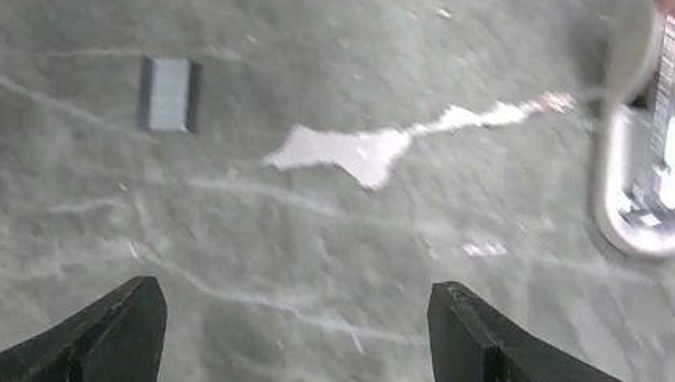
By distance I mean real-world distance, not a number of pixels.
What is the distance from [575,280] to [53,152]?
14.4 centimetres

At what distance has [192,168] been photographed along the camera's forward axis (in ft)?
0.605

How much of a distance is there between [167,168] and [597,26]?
12.9 centimetres

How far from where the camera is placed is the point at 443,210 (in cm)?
18.9

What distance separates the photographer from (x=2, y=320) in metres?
0.173

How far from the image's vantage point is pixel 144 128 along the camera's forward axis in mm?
185

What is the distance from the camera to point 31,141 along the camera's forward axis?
18.2 centimetres

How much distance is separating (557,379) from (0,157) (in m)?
0.152

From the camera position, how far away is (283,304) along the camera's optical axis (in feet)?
0.590

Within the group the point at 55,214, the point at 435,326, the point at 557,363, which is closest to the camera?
the point at 557,363

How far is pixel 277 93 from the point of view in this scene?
0.191 metres

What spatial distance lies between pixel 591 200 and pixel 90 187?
0.136m

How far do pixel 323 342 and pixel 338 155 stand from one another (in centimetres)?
5.0

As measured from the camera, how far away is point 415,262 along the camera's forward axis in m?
0.185

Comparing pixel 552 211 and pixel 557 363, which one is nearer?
pixel 557 363

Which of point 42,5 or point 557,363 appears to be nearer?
point 557,363

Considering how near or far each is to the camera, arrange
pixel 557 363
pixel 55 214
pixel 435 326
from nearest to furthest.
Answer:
pixel 557 363 → pixel 435 326 → pixel 55 214

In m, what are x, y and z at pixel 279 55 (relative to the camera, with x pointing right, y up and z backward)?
(-0.016, 0.037, -0.193)

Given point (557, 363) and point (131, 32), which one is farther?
point (131, 32)

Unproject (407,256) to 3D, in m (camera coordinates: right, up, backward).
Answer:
(0.018, -0.018, -0.185)

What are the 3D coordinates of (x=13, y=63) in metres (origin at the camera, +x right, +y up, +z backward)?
(-0.088, 0.035, -0.186)

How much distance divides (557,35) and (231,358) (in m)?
0.128

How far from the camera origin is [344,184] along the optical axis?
187mm
